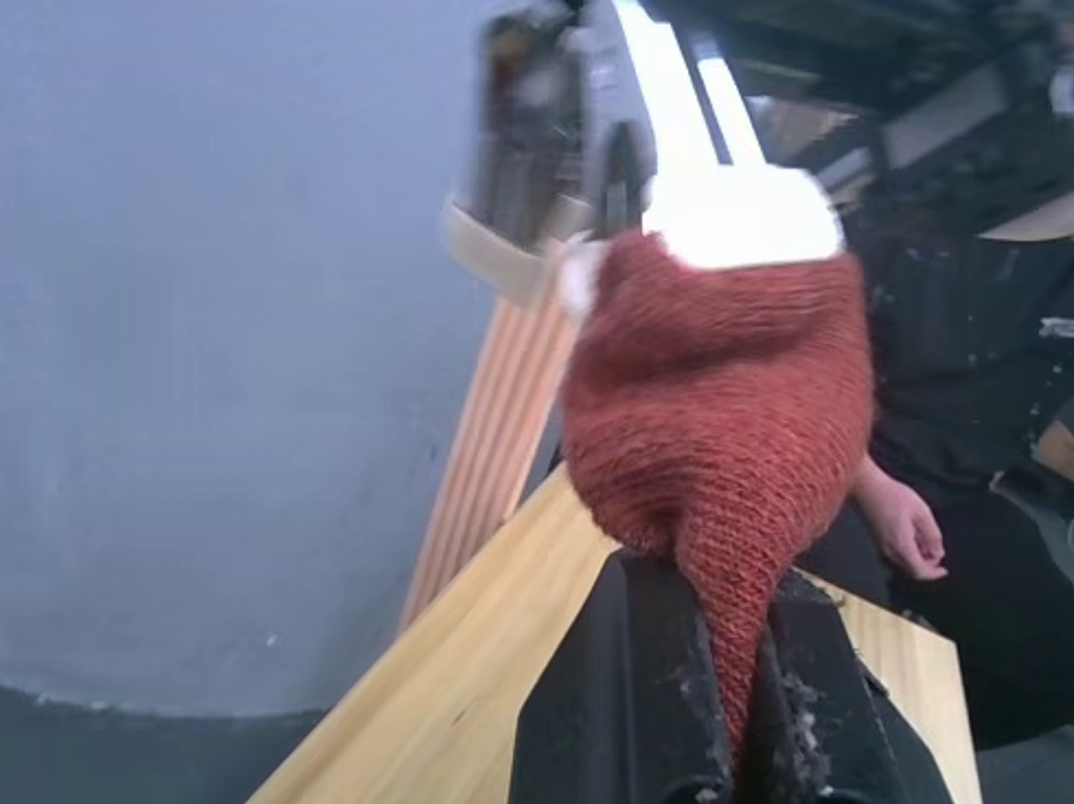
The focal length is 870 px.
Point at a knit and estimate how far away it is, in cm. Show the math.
Pixel: (717, 384)
Edge pixels: (565, 459), (816, 538)
Apparent size = √((816 − 565)² + (538 − 459)²) = 263 px
Physical size ≈ 2.5 cm
Depth = focal length × physical size ÷ apparent size = 870 × 2.5 ÷ 263 = 8.3 cm
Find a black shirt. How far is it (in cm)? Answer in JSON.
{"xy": [991, 329], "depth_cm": 93.4}
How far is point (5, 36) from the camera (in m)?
0.56
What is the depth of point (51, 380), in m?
0.68
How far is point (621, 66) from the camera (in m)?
0.11
